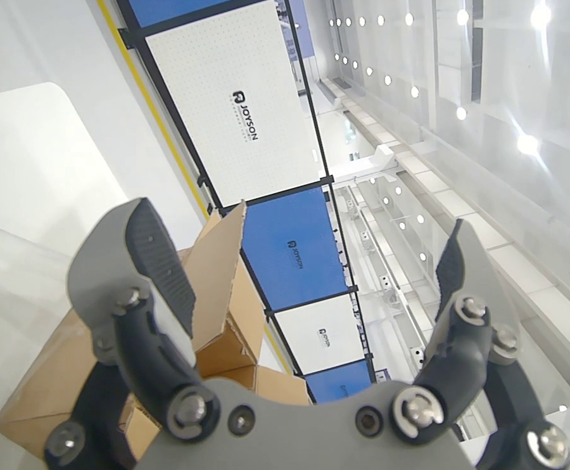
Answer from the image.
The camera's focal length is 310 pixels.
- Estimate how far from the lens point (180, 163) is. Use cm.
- 245.7 centimetres
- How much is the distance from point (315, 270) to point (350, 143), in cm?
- 884.3 centimetres
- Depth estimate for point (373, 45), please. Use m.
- 11.266 metres
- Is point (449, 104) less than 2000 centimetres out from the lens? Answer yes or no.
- Yes
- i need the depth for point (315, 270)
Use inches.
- 132.0 inches
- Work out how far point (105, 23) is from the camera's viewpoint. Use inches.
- 70.9 inches
